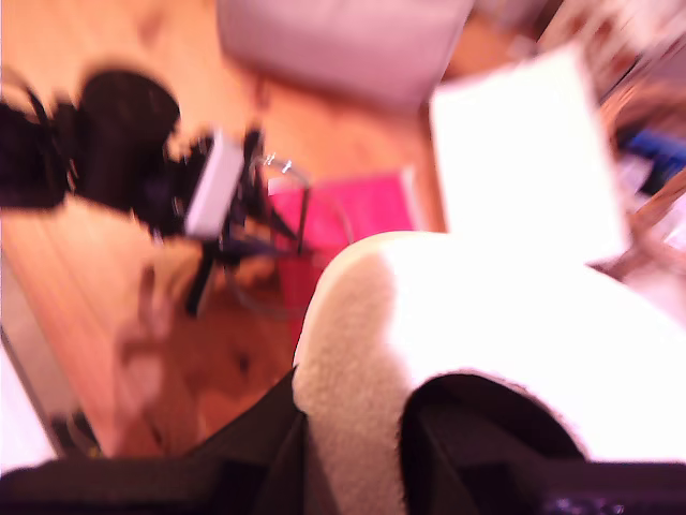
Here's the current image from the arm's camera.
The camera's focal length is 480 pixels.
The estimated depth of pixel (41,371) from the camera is 46 cm.
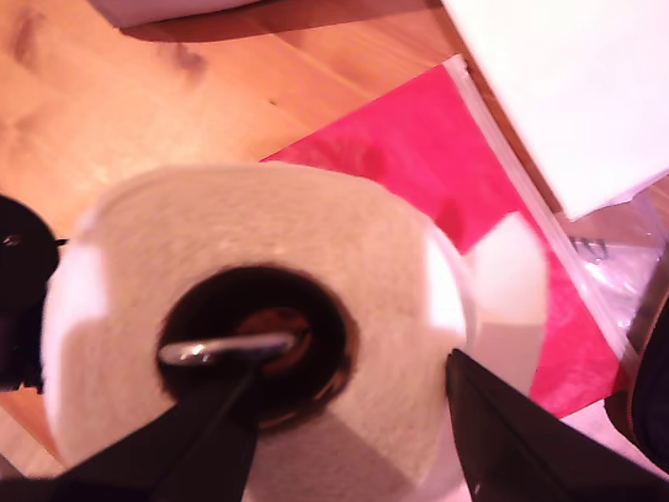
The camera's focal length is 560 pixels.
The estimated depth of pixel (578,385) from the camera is 36 cm.
